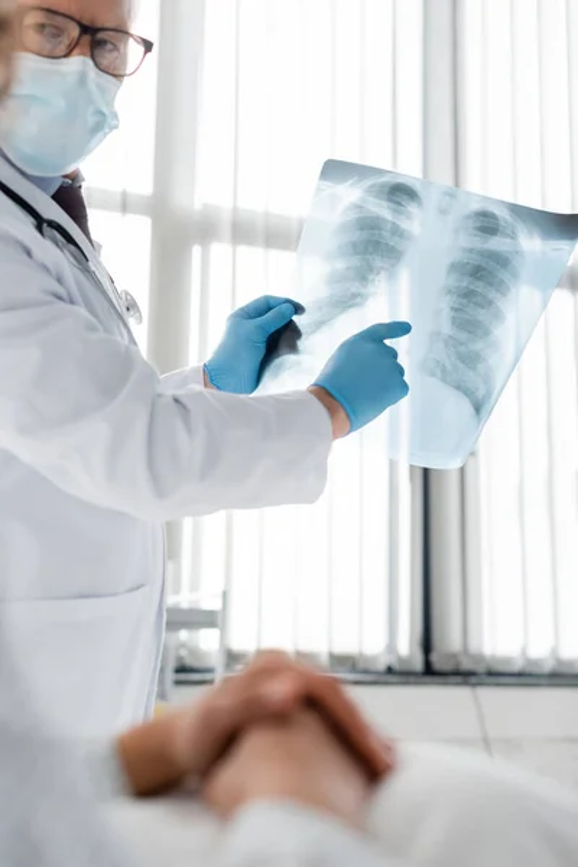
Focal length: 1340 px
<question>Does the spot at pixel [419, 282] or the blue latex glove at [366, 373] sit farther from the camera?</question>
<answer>the spot at pixel [419, 282]</answer>
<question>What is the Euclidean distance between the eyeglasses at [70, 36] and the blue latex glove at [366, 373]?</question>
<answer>0.42 m</answer>
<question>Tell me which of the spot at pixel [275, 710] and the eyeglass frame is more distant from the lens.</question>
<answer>the eyeglass frame</answer>
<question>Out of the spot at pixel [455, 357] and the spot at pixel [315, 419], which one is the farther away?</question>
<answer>the spot at pixel [455, 357]</answer>
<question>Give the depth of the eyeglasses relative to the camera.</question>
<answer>1.25 m</answer>
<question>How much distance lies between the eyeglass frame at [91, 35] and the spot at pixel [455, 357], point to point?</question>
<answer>0.47 m</answer>
